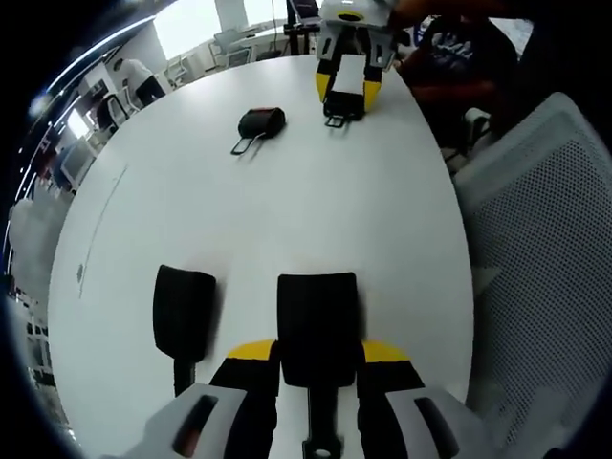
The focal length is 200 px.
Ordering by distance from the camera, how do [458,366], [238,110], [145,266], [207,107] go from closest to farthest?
1. [458,366]
2. [145,266]
3. [238,110]
4. [207,107]

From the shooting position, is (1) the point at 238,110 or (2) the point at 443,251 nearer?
(2) the point at 443,251

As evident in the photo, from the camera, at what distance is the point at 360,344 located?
95 millimetres

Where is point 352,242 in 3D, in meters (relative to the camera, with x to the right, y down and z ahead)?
(0.029, 0.000, 0.155)

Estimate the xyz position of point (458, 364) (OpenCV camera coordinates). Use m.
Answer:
(0.113, 0.096, 0.107)

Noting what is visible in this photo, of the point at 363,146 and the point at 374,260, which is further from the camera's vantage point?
the point at 363,146

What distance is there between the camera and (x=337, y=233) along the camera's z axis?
0.520ft

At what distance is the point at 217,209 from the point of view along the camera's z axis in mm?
180

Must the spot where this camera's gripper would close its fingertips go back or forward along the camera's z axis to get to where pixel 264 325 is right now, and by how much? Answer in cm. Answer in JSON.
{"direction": "forward", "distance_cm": 2.1}

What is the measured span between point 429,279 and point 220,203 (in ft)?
0.655

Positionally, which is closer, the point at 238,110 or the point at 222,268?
the point at 222,268

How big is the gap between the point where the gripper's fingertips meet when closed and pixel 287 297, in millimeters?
34

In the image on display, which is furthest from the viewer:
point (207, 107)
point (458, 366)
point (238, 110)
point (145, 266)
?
point (207, 107)

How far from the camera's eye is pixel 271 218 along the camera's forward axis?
6.67 inches

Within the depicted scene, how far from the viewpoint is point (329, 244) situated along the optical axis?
0.156 metres

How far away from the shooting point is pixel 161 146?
25.3 centimetres

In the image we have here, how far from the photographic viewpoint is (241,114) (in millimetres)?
246

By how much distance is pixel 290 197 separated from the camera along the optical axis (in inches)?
6.92

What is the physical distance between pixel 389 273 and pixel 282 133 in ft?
0.633

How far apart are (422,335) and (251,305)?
129mm

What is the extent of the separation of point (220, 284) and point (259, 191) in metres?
0.092

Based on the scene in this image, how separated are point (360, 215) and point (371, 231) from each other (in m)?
0.017

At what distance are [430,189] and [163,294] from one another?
0.250 meters

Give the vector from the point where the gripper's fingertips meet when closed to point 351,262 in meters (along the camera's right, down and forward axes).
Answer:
(0.024, -0.044, 0.033)

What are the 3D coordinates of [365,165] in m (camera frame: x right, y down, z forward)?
(0.050, -0.075, 0.183)

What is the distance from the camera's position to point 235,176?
7.62 inches

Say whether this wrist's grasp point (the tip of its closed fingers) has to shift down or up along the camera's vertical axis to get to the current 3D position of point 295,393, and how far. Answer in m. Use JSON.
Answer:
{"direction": "down", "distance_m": 0.049}
